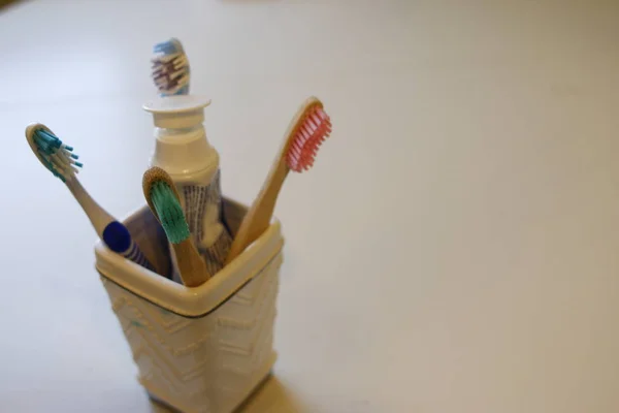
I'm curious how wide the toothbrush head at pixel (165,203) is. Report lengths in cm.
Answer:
1.2 cm.
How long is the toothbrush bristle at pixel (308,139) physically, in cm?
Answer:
3.0 cm.
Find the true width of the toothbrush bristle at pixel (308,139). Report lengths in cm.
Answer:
1.2 cm.
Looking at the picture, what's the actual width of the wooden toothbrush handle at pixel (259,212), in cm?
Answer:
1.1 cm.
